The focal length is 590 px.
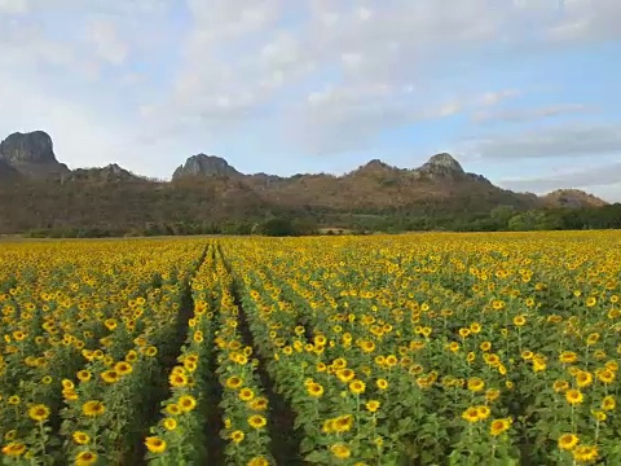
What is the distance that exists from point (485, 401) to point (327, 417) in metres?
1.47

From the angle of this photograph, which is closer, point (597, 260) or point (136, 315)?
point (136, 315)

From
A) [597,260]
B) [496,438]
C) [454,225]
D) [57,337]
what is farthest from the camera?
[454,225]

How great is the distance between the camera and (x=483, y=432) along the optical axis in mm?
4451

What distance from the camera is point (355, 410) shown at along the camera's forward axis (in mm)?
5094

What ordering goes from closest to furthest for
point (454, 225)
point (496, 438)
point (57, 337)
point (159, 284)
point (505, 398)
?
point (496, 438)
point (505, 398)
point (57, 337)
point (159, 284)
point (454, 225)

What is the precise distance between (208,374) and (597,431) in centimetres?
562

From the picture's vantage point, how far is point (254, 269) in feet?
58.5

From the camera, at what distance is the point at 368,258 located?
1932 cm

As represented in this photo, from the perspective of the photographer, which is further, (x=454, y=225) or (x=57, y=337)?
(x=454, y=225)

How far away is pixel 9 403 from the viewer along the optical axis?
576 cm

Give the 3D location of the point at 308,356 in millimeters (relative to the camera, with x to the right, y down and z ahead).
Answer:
(-21, 1467, 7037)

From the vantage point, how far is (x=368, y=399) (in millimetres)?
5724

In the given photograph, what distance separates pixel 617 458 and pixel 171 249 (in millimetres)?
27907

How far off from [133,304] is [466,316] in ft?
18.4

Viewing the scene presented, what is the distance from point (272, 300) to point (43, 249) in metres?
24.3

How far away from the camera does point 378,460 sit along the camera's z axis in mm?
4323

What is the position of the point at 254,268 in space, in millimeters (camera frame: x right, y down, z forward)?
(-1720, 1094, 18270)

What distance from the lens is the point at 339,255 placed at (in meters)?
21.2

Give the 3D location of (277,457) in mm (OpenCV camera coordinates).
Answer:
(-352, 2412, 6386)

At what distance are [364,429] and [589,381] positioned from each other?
177 centimetres

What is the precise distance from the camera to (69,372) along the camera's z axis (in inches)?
303

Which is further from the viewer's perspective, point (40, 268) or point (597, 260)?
point (40, 268)
